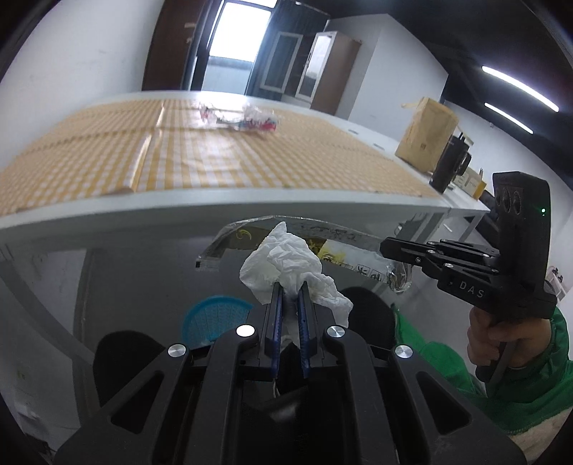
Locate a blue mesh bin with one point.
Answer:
(215, 314)

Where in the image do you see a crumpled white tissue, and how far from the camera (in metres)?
[286,261], 0.118 metres

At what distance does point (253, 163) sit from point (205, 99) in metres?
0.722

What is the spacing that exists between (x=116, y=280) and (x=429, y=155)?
153.7 centimetres

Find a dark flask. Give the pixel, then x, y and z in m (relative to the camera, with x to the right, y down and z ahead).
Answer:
(447, 164), at (0.559, -0.255, 0.596)

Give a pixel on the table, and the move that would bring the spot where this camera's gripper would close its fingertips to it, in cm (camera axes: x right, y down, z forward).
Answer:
[215, 211], offset (-7.7, -6.2, 8.9)

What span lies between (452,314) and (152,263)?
6.644 feet

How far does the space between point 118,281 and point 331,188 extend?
101.7 centimetres

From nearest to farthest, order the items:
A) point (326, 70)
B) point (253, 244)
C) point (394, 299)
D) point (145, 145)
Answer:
point (253, 244)
point (145, 145)
point (394, 299)
point (326, 70)

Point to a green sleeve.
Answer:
(530, 379)

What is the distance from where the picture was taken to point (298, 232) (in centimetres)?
19.9

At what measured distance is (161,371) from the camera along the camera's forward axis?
5.2 cm

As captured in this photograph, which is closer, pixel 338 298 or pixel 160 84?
pixel 338 298

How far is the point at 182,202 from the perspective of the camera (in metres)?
0.200

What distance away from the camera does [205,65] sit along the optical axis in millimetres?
2455

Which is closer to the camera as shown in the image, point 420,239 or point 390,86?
point 420,239

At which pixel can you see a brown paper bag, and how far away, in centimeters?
(426, 139), 74.8 centimeters

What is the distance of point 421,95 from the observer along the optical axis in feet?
8.016

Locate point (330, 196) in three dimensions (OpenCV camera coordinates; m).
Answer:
(0.058, -0.057, 0.302)

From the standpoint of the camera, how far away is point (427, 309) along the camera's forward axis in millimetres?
1252

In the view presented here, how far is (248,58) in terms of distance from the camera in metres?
2.770

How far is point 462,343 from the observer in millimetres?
1065

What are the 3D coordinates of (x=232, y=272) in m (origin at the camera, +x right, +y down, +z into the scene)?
(-0.283, 0.177, 1.054)
